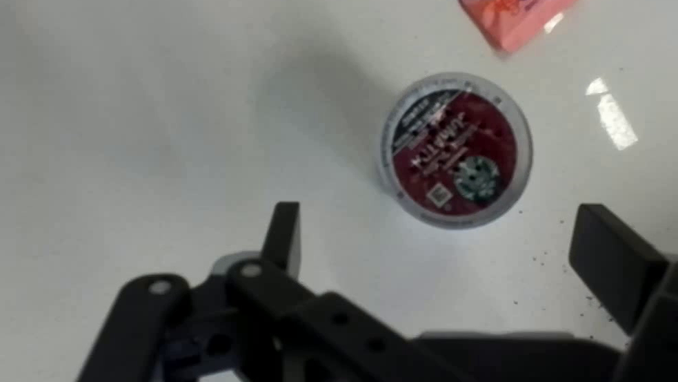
distance camera to the coffee pod at (455, 152) (cm) = 16
depth reading for the spot at pixel (132, 47) (cm) = 21
the spot at pixel (339, 343) depth value (cm) = 9
larger camera distance the spot at pixel (579, 115) or the spot at pixel (423, 139) = spot at pixel (579, 115)
